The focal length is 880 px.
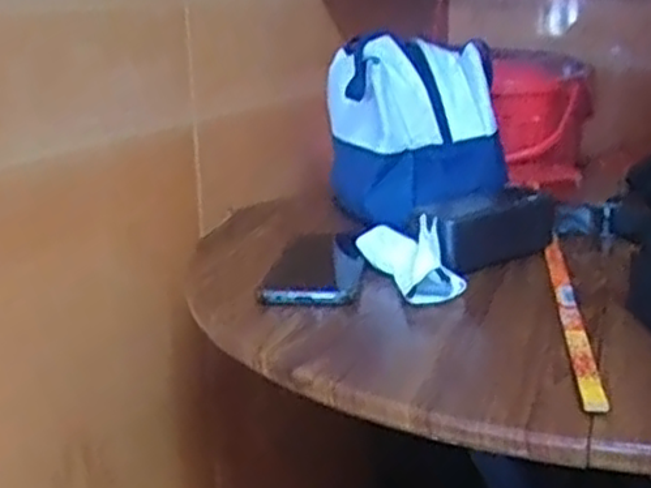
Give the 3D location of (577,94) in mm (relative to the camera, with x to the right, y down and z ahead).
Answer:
(410, -243, 1418)

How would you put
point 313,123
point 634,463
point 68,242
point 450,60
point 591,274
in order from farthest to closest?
point 313,123 > point 450,60 > point 68,242 > point 591,274 > point 634,463

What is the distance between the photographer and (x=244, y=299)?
0.715 metres

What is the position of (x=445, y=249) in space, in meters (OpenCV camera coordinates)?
(0.099, 0.005, 0.720)

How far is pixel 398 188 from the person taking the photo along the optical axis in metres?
0.901

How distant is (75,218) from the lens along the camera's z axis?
32.44 inches

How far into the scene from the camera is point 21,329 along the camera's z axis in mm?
770

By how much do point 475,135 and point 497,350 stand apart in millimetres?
324

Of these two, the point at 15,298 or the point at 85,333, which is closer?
the point at 15,298

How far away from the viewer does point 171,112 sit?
96.9cm

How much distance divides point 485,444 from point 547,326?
0.531ft

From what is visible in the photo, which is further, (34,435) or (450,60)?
(450,60)

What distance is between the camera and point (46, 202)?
2.613ft

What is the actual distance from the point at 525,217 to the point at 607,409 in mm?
313

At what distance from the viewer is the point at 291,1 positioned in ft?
3.805

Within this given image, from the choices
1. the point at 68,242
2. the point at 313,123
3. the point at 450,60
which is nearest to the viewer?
the point at 68,242

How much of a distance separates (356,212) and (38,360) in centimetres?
35.3

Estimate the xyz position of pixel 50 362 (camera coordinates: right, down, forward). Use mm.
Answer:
(-247, 106, 804)

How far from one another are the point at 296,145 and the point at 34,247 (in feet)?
1.626

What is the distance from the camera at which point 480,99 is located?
34.88 inches

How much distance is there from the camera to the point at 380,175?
898mm

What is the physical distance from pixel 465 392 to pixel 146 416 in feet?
1.566

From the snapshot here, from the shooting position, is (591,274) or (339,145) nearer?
(591,274)
